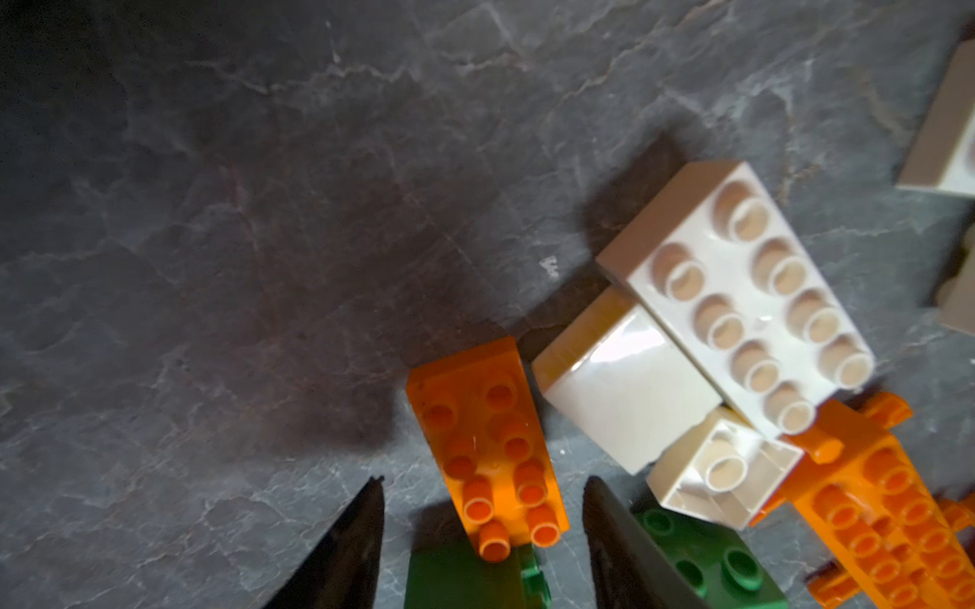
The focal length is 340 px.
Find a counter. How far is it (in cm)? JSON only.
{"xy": [212, 237], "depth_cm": 8.4}
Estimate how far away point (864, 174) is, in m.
0.09
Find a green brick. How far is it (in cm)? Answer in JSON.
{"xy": [463, 577], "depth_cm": 11.0}
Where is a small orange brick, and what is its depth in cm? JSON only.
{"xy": [488, 447], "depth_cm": 9.7}
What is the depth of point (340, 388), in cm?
10.0
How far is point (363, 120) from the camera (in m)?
0.08
